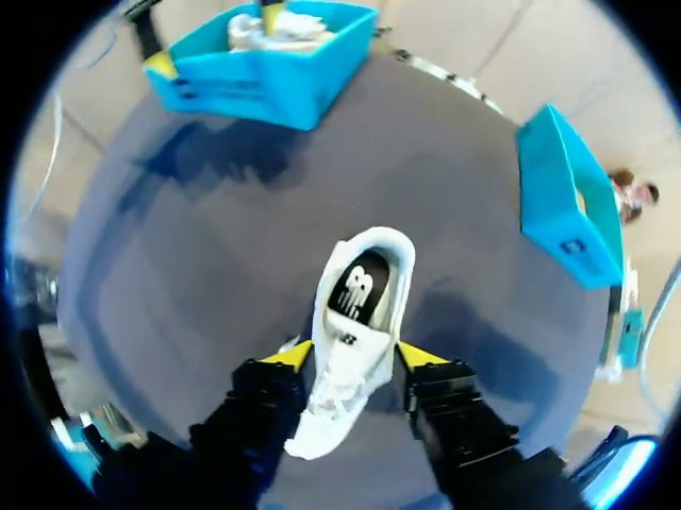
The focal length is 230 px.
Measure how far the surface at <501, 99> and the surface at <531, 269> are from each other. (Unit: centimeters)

200.7 cm

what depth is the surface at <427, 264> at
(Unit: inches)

11.7 in

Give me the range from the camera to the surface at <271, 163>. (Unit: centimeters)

28.7 cm

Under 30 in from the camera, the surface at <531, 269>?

yes

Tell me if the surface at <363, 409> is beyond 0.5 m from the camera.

no

